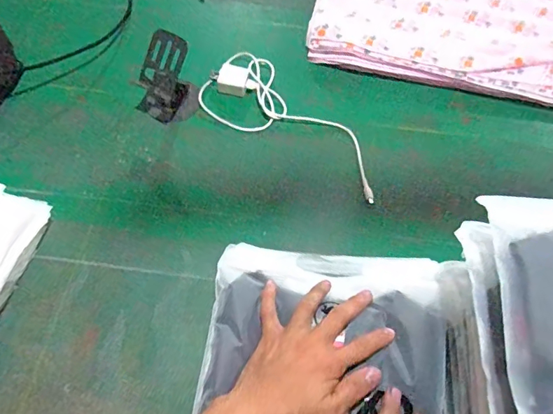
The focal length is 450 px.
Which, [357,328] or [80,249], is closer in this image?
[357,328]

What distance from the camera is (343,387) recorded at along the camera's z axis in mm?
403

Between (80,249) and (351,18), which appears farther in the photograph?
(351,18)

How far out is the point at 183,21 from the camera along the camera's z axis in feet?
2.52

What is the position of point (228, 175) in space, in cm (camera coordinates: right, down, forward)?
(-6.6, -4.4, 62.3)

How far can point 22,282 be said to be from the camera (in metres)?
0.54

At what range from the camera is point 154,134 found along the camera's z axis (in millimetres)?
650

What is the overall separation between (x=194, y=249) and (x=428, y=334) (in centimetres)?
29.3

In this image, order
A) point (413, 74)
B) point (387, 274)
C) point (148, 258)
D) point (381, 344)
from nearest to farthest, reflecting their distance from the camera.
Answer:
1. point (381, 344)
2. point (387, 274)
3. point (148, 258)
4. point (413, 74)

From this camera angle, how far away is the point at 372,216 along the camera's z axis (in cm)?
60.0

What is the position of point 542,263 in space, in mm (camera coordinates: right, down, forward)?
(200, 42, 342)

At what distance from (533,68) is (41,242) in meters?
0.74

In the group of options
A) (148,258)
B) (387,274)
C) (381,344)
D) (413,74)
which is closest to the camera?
(381,344)

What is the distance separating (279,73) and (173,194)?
30.4cm

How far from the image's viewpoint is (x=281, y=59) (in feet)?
2.56

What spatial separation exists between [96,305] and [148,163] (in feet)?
0.66

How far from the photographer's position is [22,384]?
1.611 ft

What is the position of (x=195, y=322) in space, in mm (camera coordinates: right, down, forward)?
(-93, 133, 522)

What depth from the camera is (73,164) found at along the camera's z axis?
2.075 ft

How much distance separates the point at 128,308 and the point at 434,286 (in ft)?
1.14

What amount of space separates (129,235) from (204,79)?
0.919 feet

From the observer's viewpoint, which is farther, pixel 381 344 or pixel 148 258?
pixel 148 258

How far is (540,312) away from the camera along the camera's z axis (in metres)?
0.33
